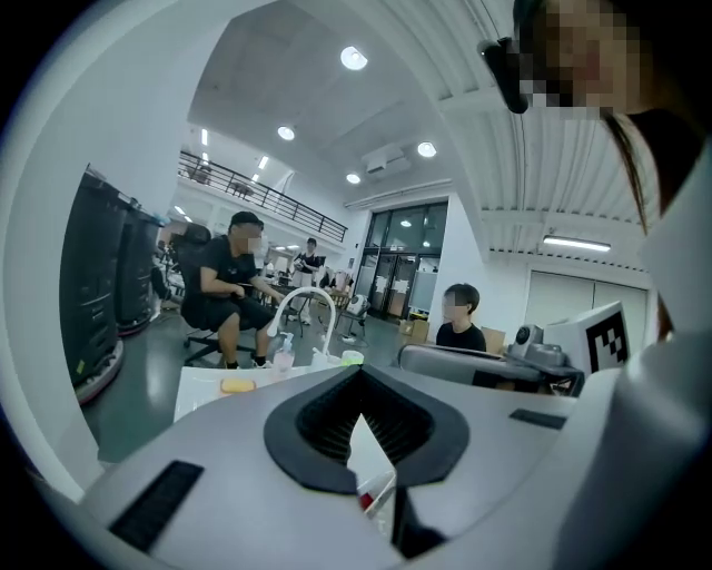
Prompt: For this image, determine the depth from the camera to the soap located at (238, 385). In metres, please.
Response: 0.39 m.

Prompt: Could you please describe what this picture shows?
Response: It is a fisheye view of a bright, high-ceilinged indoor workspace with several people, a white tap, a pump bottle and a yellow item on a white surface, and grey and black equipment in the foreground.

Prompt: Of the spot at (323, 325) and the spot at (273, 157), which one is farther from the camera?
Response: The spot at (273, 157).

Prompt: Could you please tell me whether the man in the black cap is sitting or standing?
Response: He is sitting on an office chair.

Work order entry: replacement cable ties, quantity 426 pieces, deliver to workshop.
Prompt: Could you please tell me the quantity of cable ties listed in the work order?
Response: 426 pieces

